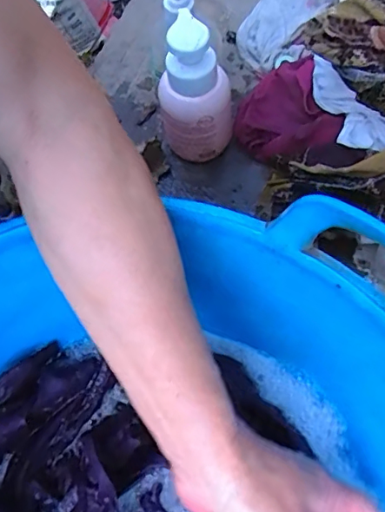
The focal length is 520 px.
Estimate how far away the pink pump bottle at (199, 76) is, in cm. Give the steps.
Edges: (186, 7), (200, 162)
Real size ≈ 14.8 cm
Size in the image = √((200 − 186)² + (162 − 7)²) = 156 px
Depth = focal length × real size / size in the image = 520 × 14.8 / 156 = 49.3 cm
